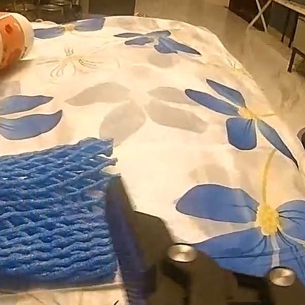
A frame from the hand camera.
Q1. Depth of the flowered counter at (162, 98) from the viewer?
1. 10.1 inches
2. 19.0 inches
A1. 1.

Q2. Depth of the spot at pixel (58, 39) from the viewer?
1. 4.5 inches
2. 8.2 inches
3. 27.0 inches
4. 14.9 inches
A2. 4.

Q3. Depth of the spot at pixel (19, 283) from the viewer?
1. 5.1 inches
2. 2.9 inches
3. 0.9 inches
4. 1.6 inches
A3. 1.

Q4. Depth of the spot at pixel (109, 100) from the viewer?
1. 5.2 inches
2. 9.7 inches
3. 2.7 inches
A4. 2.

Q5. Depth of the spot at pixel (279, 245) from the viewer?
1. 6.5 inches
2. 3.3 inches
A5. 1.

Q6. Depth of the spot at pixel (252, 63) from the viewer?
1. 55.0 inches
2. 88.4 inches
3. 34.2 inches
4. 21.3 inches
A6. 2.

